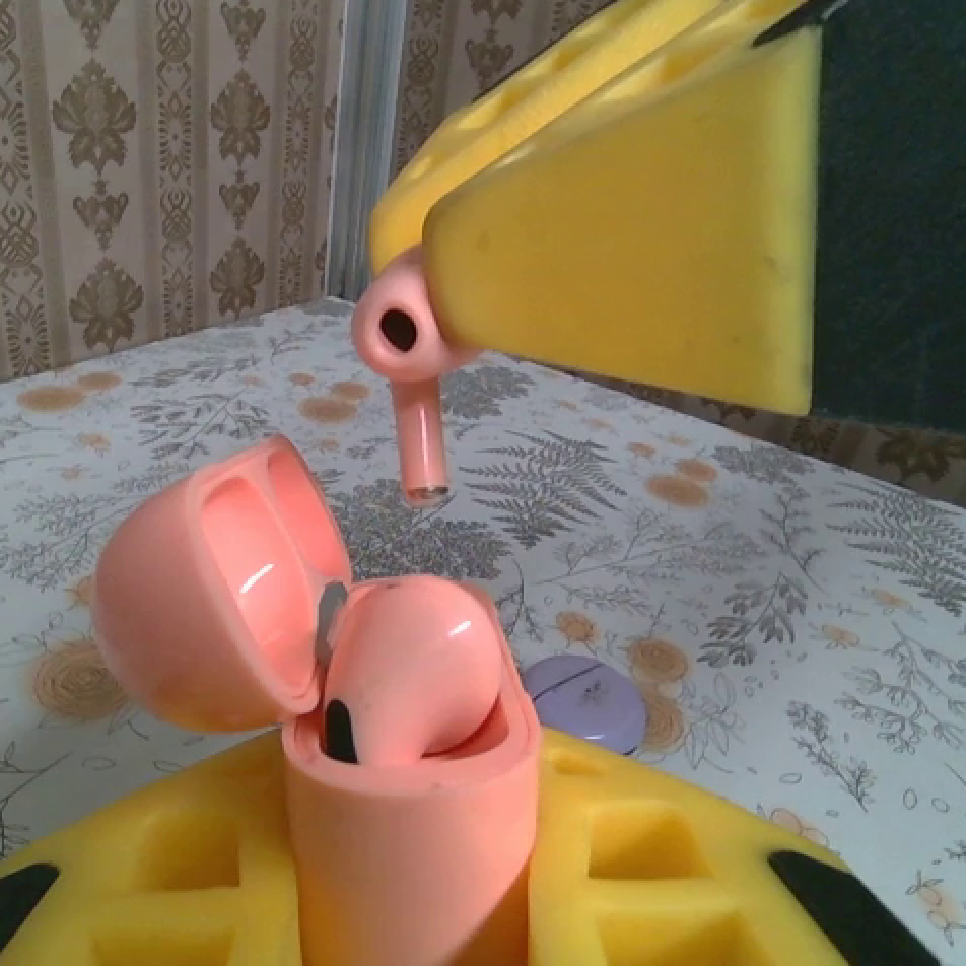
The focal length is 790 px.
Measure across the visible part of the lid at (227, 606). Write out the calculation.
True size ≈ 2.0 cm
Edge pixels: (174, 485), (278, 720)
Apparent size = sqrt((278 - 174)^2 + (720 - 485)^2) = 257 px
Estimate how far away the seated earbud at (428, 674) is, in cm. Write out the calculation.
True size ≈ 1.4 cm
Edge pixels: (332, 661), (499, 685)
Apparent size = sqrt((499 - 332)^2 + (685 - 661)^2) = 169 px
Depth = focal length * true size / apparent size = 790 * 1.4 / 169 = 6.5 cm
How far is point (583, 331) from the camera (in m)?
0.080
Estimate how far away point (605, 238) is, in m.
0.075
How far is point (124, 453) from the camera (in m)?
0.466
